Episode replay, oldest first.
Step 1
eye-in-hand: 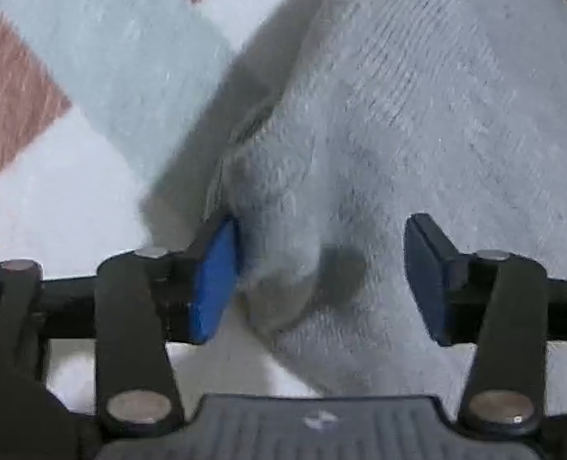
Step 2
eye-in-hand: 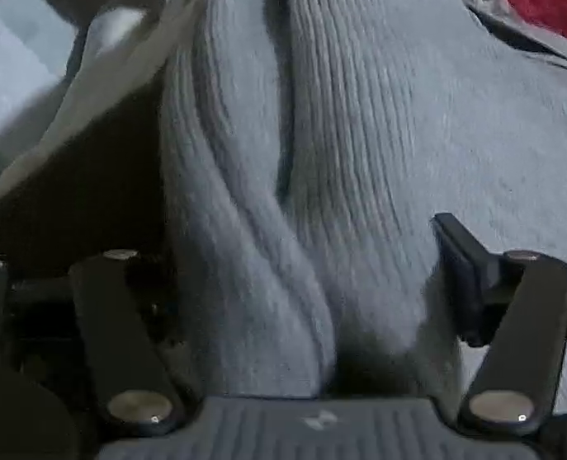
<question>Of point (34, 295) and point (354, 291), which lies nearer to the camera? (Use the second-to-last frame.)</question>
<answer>point (34, 295)</answer>
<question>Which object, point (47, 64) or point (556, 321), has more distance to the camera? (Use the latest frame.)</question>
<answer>point (47, 64)</answer>
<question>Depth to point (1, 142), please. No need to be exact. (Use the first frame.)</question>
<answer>157 mm</answer>
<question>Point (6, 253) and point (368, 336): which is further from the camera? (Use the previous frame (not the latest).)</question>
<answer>point (368, 336)</answer>
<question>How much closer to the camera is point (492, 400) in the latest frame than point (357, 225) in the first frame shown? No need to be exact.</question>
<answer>108 mm</answer>
